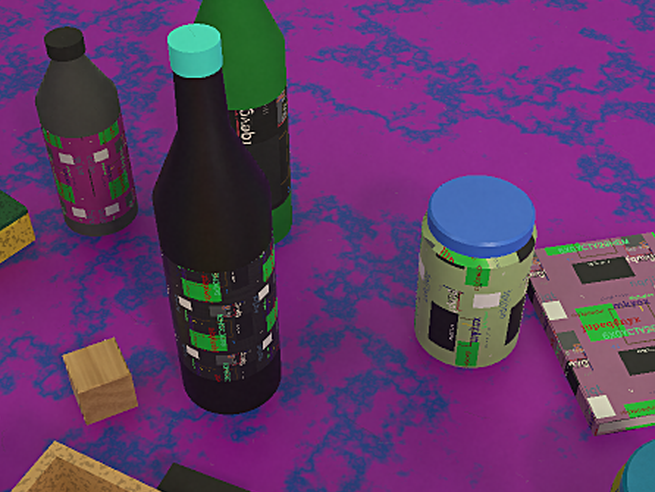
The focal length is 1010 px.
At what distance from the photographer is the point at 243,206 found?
2.059ft

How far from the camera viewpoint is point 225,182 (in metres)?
0.62

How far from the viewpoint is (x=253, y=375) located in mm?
731

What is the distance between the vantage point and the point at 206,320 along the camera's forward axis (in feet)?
2.24

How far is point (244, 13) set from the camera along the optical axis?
2.425ft

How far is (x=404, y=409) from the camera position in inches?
29.79

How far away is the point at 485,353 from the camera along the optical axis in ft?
2.51

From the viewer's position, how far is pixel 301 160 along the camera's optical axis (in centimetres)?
96.9

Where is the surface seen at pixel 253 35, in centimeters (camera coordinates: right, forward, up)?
(-5.5, 74.7, 15.5)

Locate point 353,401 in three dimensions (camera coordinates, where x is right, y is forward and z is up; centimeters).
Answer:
(1.9, 76.2, -11.7)

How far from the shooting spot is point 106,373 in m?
0.73

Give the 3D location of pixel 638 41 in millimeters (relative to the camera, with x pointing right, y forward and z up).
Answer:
(343, 1115, 225)
